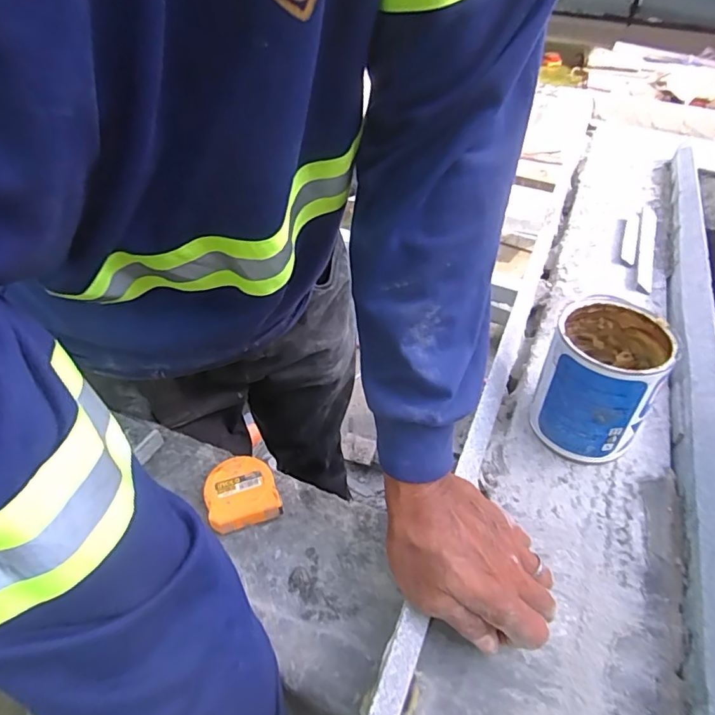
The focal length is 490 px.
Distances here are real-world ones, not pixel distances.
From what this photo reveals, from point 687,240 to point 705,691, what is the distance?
62.1 centimetres

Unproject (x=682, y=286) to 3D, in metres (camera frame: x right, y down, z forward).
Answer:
(0.448, -0.098, 0.645)

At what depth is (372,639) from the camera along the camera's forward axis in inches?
14.27

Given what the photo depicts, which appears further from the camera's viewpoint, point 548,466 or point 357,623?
point 548,466

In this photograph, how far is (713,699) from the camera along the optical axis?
0.306 m

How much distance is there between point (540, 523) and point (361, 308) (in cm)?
25.7

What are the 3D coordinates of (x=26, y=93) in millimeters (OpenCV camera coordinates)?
(-96, -78, 149)

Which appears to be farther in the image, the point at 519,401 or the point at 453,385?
the point at 519,401

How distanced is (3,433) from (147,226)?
14.2 cm

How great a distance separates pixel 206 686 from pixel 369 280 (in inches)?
10.08

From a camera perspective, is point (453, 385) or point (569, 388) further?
point (569, 388)

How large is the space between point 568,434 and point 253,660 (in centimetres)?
32.1

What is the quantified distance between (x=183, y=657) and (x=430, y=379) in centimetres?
20.6

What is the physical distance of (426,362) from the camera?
31.0cm

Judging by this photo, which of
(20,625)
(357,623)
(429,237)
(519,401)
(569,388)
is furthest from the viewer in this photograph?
(519,401)

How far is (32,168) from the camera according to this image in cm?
16.7

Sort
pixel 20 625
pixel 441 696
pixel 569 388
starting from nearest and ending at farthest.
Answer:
pixel 20 625 → pixel 441 696 → pixel 569 388

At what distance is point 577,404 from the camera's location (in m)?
0.427

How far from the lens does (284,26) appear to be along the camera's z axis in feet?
0.642

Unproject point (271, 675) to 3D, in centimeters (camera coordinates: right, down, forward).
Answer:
(-5.7, 21.6, 33.7)

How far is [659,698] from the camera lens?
0.329 metres

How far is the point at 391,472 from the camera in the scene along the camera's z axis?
13.05 inches

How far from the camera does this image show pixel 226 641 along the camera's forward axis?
0.947 ft
